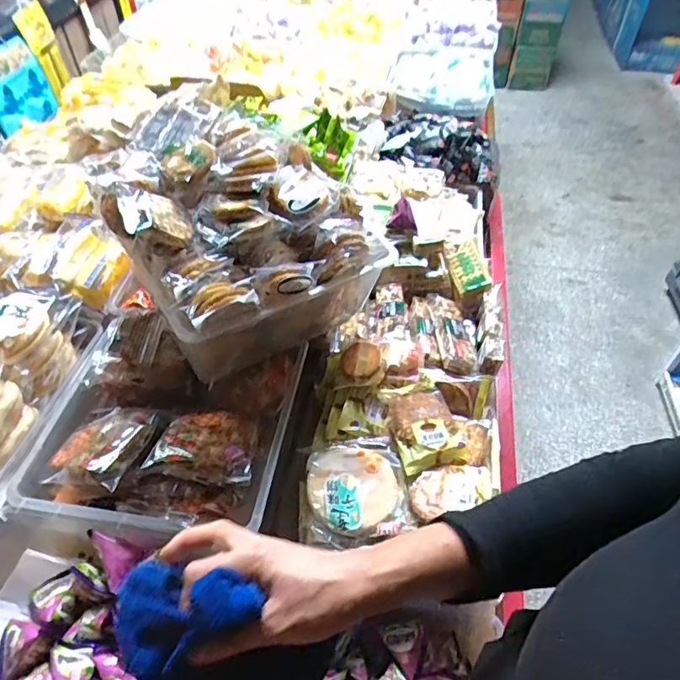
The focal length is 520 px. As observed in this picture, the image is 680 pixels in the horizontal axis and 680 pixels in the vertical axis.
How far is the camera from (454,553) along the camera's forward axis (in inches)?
14.35

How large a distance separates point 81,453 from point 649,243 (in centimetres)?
232.0

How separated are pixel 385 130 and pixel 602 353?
111.4cm

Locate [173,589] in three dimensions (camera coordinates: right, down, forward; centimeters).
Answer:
(-11.7, 17.5, 36.8)

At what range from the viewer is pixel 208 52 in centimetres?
154.0

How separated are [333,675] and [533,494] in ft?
1.208

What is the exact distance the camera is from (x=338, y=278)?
63.0 centimetres

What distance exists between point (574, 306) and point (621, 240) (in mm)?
510

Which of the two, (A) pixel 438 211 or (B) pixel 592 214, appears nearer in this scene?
(A) pixel 438 211

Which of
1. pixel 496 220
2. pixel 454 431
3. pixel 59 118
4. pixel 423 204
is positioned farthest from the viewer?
pixel 59 118

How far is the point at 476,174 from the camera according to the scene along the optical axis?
1.200m

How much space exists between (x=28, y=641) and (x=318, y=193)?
22.48 inches

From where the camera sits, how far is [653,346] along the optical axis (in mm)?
1835

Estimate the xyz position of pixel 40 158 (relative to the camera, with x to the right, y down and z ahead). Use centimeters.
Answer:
(-61.9, -37.5, 108.5)

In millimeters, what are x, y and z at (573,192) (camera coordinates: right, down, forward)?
(1123, -710, 2522)

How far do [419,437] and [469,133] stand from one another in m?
0.906

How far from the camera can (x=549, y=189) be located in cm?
253.6

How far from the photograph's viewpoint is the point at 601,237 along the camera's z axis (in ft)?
7.325

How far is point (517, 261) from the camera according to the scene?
7.135 feet

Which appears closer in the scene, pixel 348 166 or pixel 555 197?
pixel 348 166

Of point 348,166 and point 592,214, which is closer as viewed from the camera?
point 348,166

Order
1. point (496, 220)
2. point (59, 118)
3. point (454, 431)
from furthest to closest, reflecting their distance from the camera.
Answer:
point (59, 118), point (496, 220), point (454, 431)

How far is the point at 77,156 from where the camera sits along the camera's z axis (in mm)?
1117
